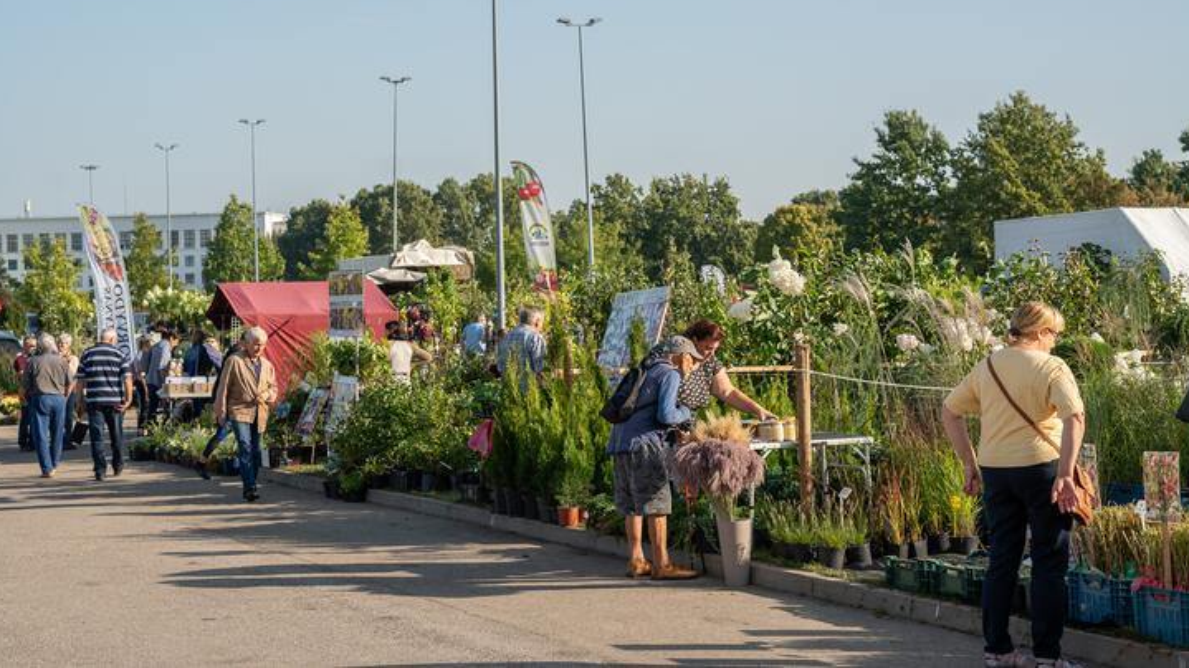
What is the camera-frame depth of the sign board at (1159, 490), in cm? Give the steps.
Edges: (1163, 451), (1165, 521)
Real size parallel to the image plane ~ 34.6 cm
Apparent size = sqrt((1165 - 1163)**2 + (521 - 451)**2) = 70 px
Focal length ~ 1610 px
Distance from the camera = focal length * real size / apparent size = 1610 * 34.6 / 70 = 795.8 cm
